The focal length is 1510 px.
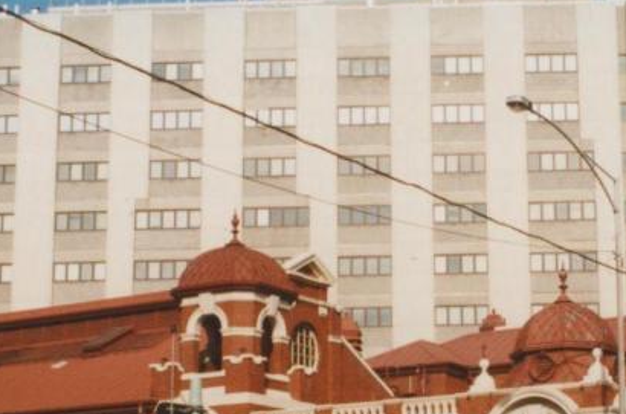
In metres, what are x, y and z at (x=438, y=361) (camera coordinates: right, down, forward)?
(4.88, 5.99, 58.14)

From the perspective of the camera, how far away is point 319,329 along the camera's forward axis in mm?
50874

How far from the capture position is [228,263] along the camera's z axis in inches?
1885

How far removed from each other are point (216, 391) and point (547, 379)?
1057 cm

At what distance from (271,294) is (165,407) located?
1051 inches

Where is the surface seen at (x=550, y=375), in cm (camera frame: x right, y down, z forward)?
(766, 542, 4803)

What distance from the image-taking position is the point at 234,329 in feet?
155

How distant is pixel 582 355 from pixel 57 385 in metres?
17.2

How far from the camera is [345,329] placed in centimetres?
5557

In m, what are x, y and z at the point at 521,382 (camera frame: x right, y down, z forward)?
(6.75, 5.70, 48.36)

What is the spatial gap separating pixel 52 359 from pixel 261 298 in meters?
9.46

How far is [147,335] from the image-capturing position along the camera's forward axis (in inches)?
2040

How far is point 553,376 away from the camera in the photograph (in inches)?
1887

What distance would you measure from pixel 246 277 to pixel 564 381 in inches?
417

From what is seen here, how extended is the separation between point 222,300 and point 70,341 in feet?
30.1

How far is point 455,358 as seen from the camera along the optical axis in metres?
60.5

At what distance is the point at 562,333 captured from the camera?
4865 centimetres

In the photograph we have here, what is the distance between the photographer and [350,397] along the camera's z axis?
169 feet
